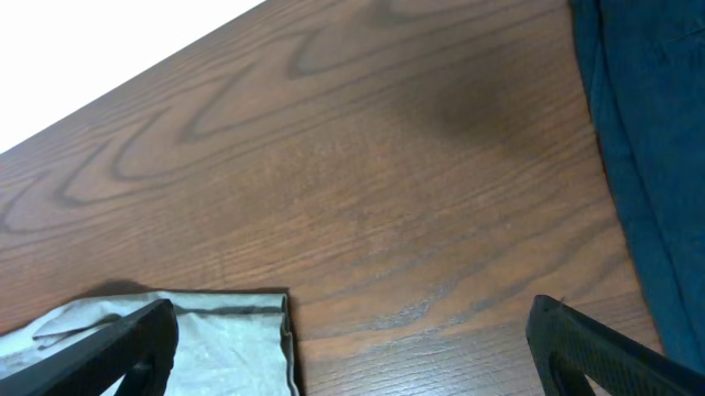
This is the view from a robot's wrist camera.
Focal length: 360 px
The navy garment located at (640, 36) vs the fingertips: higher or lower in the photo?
Higher.

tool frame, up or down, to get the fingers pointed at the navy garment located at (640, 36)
Up.

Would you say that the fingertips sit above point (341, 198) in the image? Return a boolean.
False.

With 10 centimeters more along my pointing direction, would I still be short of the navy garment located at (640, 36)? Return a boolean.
True

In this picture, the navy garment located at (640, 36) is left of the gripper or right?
Right.

